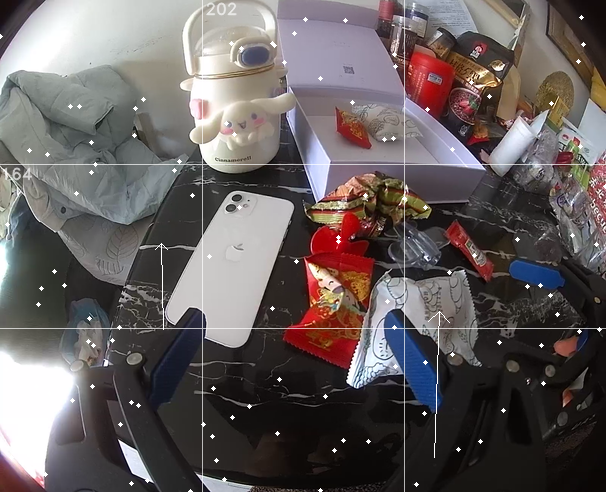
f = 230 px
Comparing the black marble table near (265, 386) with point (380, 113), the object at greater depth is point (380, 113).
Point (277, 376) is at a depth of 0.14 m.
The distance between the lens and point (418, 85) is 0.35 m.
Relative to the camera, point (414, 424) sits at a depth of 0.12 m.
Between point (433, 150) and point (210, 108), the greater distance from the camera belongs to point (433, 150).
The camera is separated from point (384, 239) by 0.21 m.
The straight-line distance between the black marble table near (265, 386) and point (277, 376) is 0.01 m.
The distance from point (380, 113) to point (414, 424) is 0.38 m.
